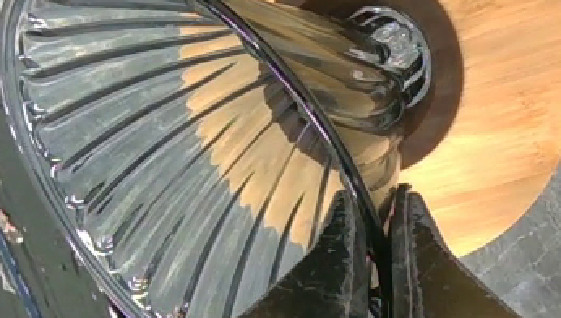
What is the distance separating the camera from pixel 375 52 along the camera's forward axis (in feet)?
0.593

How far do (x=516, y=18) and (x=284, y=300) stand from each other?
0.109 m

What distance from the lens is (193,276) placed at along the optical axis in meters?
0.187

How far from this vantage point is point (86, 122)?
0.184 m

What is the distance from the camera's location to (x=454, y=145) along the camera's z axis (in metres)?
0.184

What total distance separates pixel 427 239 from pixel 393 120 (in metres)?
0.070

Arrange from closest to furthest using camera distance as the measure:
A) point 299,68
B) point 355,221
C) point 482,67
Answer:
point 355,221
point 299,68
point 482,67

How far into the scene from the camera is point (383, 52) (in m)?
0.184

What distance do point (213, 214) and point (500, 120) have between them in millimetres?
80

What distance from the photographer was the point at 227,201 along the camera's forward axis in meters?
0.194

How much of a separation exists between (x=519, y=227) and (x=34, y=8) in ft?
0.673

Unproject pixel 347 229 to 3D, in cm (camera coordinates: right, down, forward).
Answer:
(1.1, 1.2, 11.6)

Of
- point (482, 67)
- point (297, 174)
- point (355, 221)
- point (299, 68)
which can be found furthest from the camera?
point (297, 174)

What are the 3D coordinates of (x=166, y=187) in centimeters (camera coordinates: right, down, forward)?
(-2.9, 0.7, 19.3)

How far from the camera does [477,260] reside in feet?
0.966

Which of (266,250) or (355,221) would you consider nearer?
(355,221)

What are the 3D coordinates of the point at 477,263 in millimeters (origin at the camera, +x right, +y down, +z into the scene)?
(85, 45, 295)

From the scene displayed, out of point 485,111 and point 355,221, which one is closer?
point 355,221

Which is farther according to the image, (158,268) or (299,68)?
(158,268)

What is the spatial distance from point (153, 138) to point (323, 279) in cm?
10.4

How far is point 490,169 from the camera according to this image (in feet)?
0.592

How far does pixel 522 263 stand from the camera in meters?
0.285

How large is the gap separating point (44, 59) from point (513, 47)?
111mm
